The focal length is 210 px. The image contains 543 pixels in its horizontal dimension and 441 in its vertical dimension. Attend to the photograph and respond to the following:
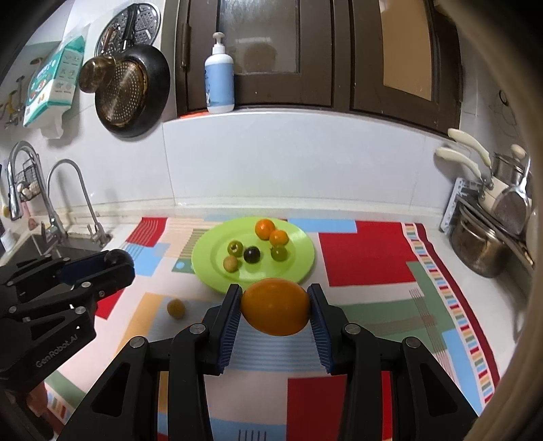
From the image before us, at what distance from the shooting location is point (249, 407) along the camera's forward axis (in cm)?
16.7

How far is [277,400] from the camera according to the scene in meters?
0.176

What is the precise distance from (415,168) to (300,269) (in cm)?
36.4

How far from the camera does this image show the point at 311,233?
438mm

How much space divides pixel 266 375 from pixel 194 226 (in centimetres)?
35.1

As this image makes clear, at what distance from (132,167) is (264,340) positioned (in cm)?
48.5

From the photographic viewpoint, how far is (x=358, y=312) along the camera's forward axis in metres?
0.275

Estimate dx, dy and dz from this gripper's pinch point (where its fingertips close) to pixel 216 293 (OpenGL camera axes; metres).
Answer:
(-0.091, -0.057, -0.178)

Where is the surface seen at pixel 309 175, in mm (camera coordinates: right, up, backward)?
(74, 122, -425)

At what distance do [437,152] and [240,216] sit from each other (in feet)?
1.607

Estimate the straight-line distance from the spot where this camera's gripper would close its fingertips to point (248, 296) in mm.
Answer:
31

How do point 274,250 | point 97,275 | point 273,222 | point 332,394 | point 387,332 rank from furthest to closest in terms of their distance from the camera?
1. point 273,222
2. point 274,250
3. point 387,332
4. point 332,394
5. point 97,275

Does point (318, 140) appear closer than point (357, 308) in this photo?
No

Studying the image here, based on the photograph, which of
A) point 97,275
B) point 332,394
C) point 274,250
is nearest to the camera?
point 97,275

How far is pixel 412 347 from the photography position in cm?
5.6

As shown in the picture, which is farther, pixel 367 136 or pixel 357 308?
pixel 367 136

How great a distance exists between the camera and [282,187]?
443 millimetres

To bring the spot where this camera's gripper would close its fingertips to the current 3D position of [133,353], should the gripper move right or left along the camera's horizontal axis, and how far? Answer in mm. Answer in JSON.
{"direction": "left", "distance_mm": 51}

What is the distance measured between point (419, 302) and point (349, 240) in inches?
7.68

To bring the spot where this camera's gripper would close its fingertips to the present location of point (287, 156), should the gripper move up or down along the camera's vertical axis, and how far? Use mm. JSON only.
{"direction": "up", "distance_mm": 191}

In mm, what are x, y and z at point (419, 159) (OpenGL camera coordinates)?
(337, 172, -379)

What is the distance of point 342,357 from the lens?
0.061m

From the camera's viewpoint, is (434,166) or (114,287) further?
(434,166)

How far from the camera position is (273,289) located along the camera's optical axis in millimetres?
101

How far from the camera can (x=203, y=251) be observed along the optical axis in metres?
0.367

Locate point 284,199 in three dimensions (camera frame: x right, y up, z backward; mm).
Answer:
(23, 74, -457)

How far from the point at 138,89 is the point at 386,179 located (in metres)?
0.566
